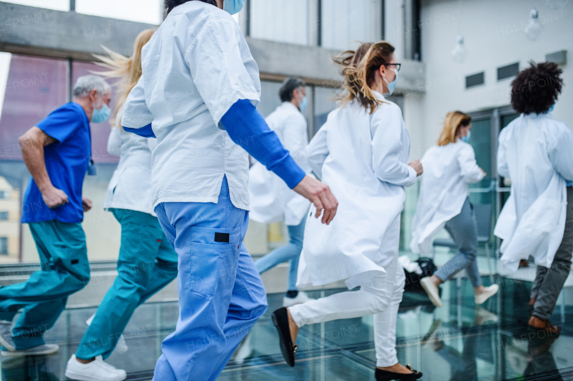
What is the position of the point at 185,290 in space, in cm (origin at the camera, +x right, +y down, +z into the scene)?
(-26, 26, 118)

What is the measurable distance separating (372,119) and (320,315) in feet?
2.98

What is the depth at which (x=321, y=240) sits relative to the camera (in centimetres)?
202

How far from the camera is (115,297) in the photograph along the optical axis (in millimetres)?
2143

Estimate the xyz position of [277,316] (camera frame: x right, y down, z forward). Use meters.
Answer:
(-0.04, 0.58, 2.13)

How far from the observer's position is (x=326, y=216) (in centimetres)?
119

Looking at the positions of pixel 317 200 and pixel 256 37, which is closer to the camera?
pixel 317 200

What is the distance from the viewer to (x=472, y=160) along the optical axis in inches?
150

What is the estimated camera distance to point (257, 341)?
2.80 m

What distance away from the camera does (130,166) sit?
238cm

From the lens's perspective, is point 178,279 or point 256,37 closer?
point 178,279

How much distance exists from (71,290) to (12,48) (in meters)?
3.51

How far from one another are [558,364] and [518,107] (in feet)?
5.58

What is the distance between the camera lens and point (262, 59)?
5.89 meters

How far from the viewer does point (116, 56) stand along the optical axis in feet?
8.02

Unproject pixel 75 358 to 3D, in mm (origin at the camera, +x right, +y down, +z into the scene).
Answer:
(-980, 780, 2145)

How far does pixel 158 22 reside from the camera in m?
5.31

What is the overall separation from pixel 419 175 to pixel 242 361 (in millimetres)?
1323

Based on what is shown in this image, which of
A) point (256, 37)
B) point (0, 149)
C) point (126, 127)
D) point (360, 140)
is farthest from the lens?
point (256, 37)

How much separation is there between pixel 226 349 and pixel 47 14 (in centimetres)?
472

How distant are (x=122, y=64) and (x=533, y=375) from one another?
2.51 m

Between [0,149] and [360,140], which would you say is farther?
[0,149]

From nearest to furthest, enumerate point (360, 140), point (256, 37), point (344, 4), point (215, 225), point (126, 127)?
point (215, 225)
point (126, 127)
point (360, 140)
point (256, 37)
point (344, 4)
